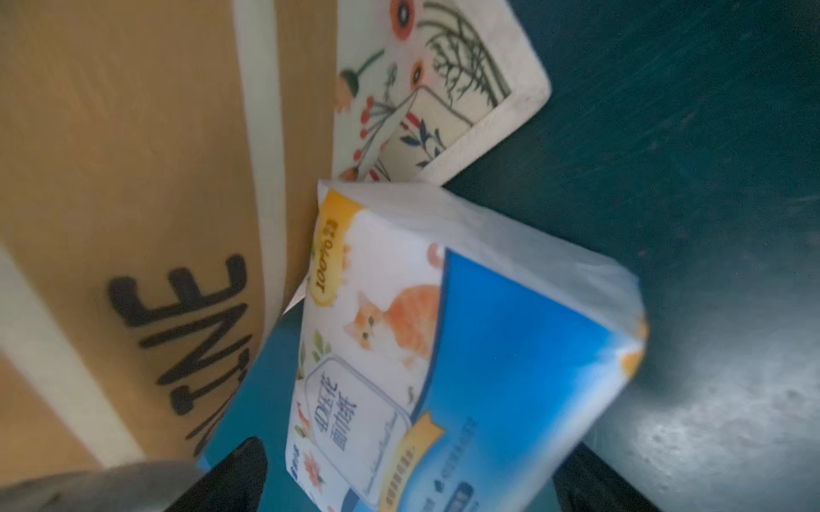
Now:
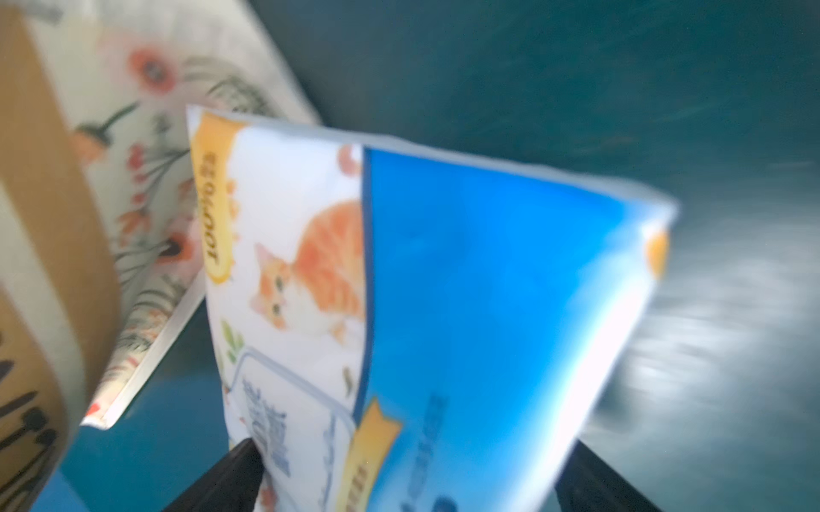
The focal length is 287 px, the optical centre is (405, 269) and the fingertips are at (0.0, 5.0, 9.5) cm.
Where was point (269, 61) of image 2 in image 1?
[506, 9]
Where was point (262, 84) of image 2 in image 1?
[483, 37]
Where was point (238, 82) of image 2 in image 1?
[461, 32]
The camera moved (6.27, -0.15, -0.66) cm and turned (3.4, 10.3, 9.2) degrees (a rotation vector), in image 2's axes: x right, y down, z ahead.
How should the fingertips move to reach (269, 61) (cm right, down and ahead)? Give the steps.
Same point in image 1: (506, 9)
Lens distortion: small
Without the rotation = (506, 9) rotated by (-3.4, -10.3, -9.2) degrees = (410, 38)
Parallax in x = 410 - 269 = 141 px
Pixels from centre = 410 - 405 = 5 px
Depth = (focal length × move right - pixels from centre × move ahead) / parallax = (287 × 6.27 - 5 × (-0.66)) / 141 = (1799.49 - (-3.3)) / 141 = 1802.79 / 141 = 12.8 cm
Right of the camera ≈ -6.1 cm
Down from the camera ≈ -8.7 cm
From the fingertips = (right, down, depth) - fingertips = (-6.1, -8.7, 12.8) - (0.0, 5.0, 9.5) = (-6.1, -13.7, 3.3) cm
Between the fingers? no
